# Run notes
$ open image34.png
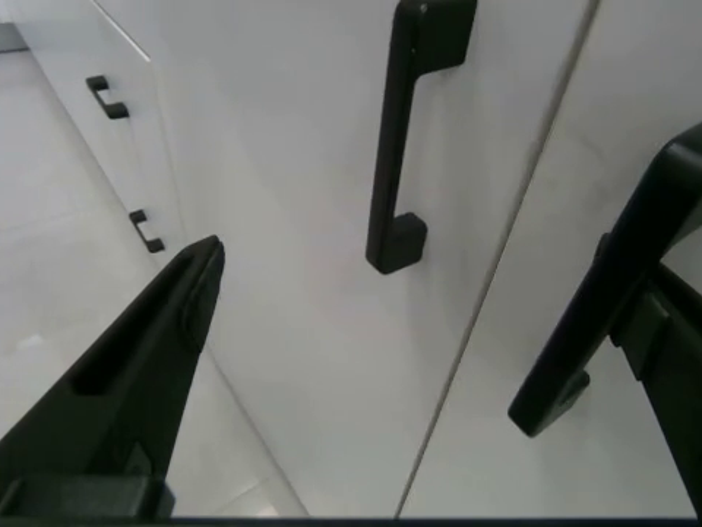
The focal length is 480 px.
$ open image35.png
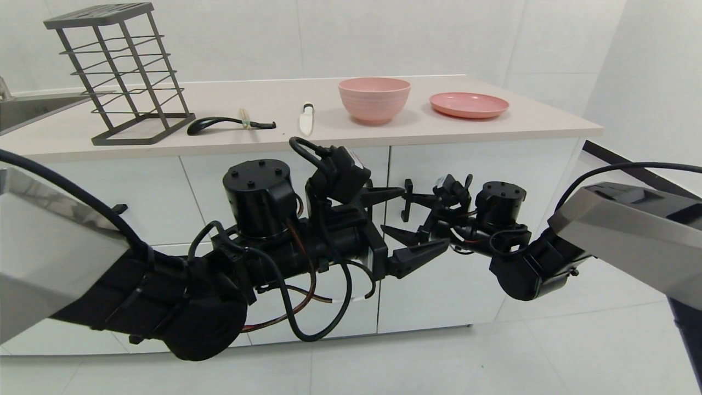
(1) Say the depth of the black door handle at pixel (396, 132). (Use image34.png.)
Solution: Roughly 5.5 inches.
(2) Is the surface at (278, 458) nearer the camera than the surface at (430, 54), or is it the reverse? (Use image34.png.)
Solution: The surface at (430, 54).
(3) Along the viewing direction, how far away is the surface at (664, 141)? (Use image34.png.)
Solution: Roughly 3.7 inches.
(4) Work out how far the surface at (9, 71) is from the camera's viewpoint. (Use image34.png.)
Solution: Roughly 57.0 inches.
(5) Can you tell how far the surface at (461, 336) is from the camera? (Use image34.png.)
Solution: Roughly 6.8 inches.
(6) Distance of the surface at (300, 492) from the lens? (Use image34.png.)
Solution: Roughly 20.7 inches.
